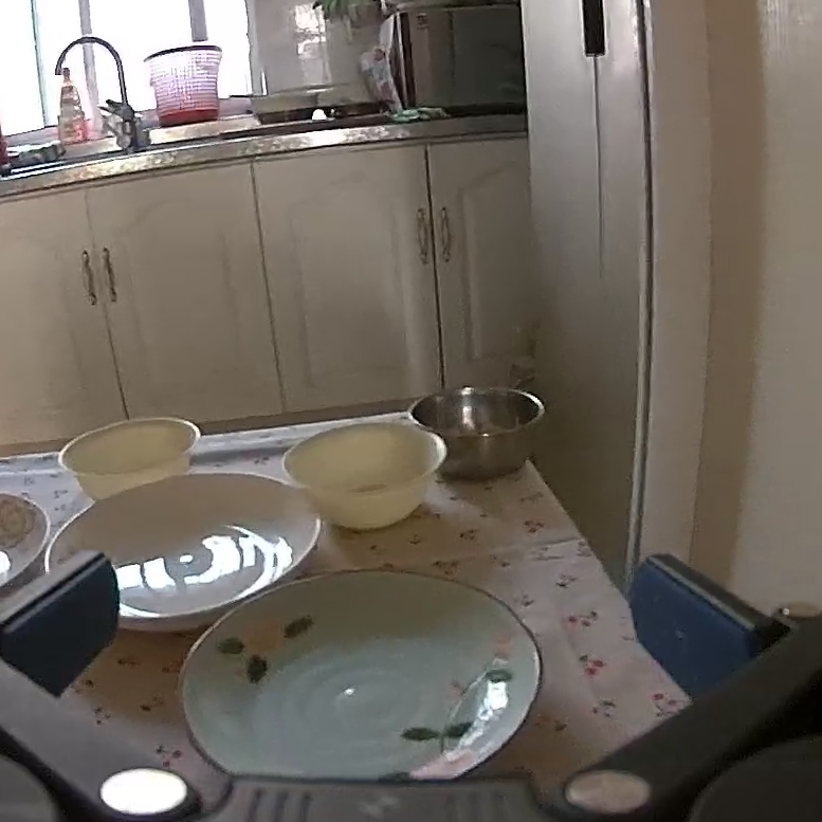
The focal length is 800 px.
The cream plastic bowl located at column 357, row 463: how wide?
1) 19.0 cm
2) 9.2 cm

2

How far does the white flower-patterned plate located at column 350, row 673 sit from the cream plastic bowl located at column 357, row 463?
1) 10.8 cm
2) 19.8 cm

2

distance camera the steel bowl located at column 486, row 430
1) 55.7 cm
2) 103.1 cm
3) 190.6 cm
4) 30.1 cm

1

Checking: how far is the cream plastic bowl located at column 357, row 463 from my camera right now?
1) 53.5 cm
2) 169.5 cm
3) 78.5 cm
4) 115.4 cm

1

